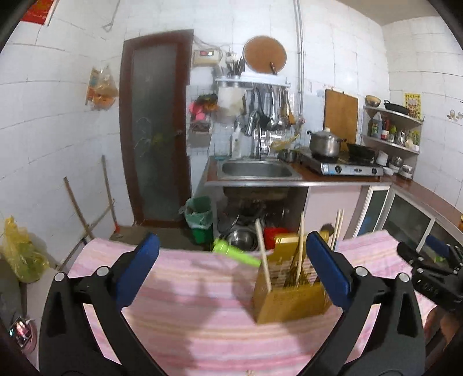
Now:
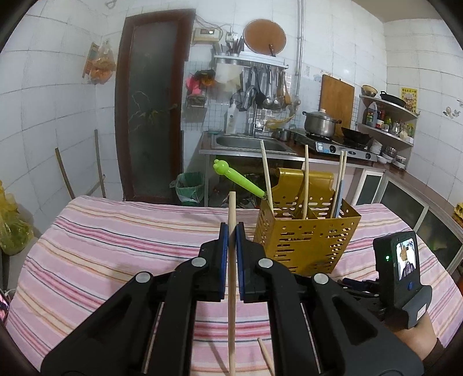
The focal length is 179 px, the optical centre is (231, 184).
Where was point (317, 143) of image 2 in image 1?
[322, 165]
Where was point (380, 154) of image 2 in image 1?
[387, 165]
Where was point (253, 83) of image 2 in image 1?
[256, 106]
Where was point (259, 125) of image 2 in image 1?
[264, 147]
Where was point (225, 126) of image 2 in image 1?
[230, 150]
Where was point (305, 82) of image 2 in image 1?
[308, 99]
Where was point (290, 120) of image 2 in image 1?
[295, 139]
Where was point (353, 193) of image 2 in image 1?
[359, 211]
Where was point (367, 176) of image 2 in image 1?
[374, 192]
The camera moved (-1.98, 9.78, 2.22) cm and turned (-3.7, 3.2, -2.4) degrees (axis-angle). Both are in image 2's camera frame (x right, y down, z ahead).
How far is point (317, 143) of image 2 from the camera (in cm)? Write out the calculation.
In image 1: (322, 165)
Lens distortion: too large to triangulate
Depth by eye ~ 104.5 cm
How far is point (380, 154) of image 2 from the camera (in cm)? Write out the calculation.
In image 1: (387, 165)
Lens distortion: too large to triangulate
Depth by eye ~ 146.8 cm
